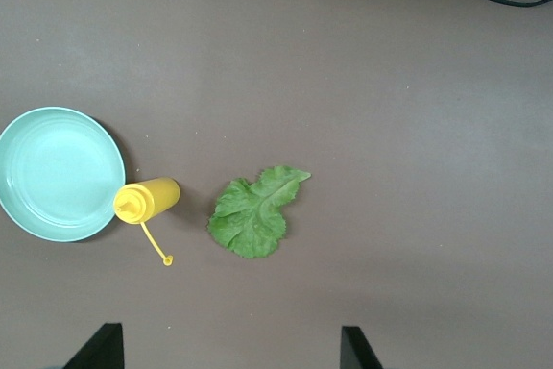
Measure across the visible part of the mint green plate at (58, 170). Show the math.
True size ~ 19.6 cm
Opposite edges: (36, 235), (77, 112)
Size in the image = sqrt((77 - 36)**2 + (235 - 112)**2) = 130 px
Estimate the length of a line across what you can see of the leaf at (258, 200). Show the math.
True size ~ 14.2 cm
Opposite edges: (235, 252), (273, 167)
Size in the image = sqrt((273 - 235)**2 + (252 - 167)**2) = 93 px
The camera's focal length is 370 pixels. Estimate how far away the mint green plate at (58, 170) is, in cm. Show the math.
Distance from the camera = focal length * true size / size in the image = 370 * 19.6 / 130 = 55.8 cm
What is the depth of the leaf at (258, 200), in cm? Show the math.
Distance from the camera = focal length * true size / size in the image = 370 * 14.2 / 93 = 56.5 cm
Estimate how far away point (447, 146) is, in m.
0.548
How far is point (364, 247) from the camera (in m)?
0.572
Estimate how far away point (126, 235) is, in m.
0.578
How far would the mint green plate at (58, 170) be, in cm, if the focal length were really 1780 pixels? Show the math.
Distance from the camera = focal length * true size / size in the image = 1780 * 19.6 / 130 = 268.4 cm
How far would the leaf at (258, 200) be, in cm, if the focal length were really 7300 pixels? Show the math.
Distance from the camera = focal length * true size / size in the image = 7300 * 14.2 / 93 = 1114.6 cm
